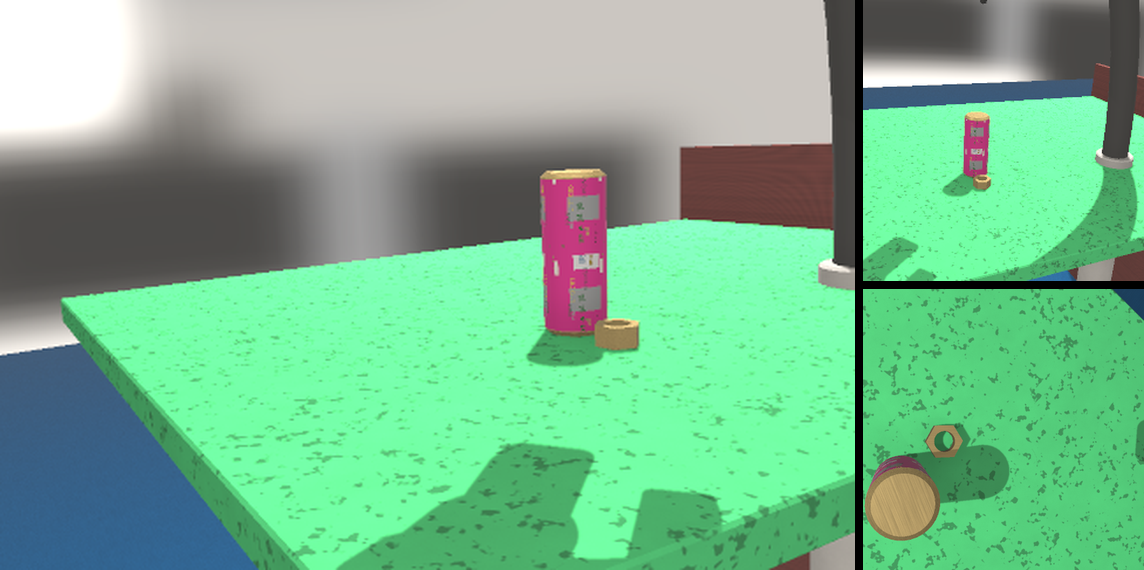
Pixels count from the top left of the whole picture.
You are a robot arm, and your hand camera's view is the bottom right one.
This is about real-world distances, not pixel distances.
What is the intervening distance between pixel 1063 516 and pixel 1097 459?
75mm

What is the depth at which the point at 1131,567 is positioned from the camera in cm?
50.0

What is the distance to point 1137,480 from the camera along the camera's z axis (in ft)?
1.64

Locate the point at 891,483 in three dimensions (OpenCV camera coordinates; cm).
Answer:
(-7.9, 3.8, 30.2)

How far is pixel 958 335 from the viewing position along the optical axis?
447 mm

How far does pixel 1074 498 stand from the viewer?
48.1 cm

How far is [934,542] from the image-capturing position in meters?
0.44

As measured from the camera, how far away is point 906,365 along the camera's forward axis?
434mm

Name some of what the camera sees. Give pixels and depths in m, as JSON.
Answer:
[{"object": "nut", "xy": [954, 444], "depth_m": 0.430}, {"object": "can", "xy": [901, 499], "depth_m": 0.304}]

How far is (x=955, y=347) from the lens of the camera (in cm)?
44.7

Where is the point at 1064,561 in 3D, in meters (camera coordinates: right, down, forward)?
(0.069, 0.147, 0.479)

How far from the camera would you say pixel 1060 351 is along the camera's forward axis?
476mm
